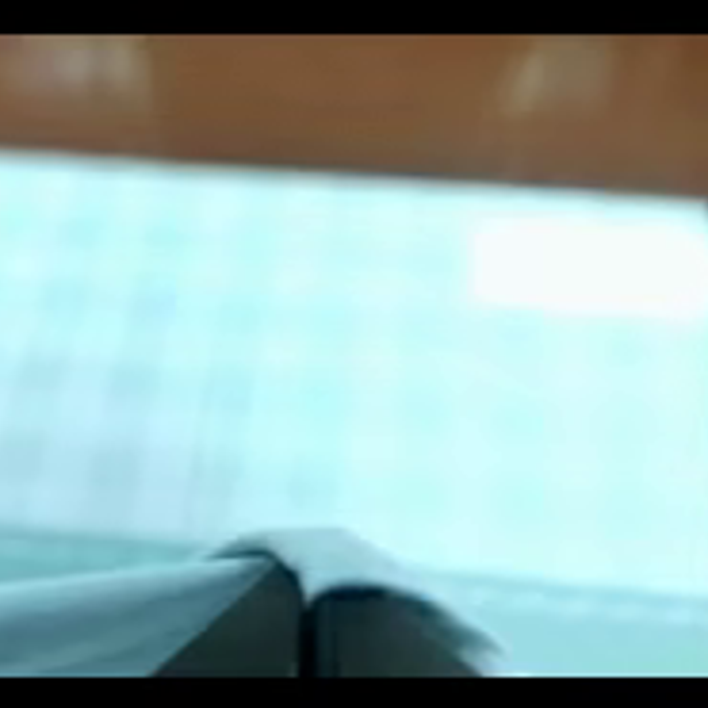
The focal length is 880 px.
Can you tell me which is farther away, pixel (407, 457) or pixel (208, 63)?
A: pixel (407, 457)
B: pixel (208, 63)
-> B
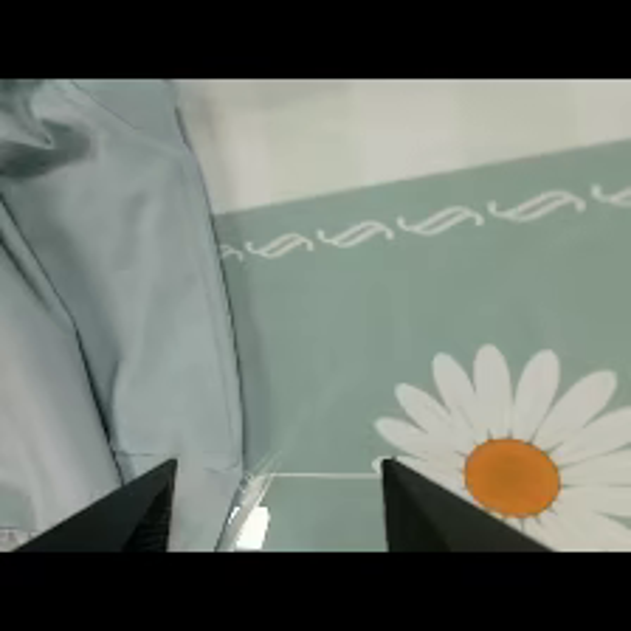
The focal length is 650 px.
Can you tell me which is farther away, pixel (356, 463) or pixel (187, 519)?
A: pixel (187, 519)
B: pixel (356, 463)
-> A
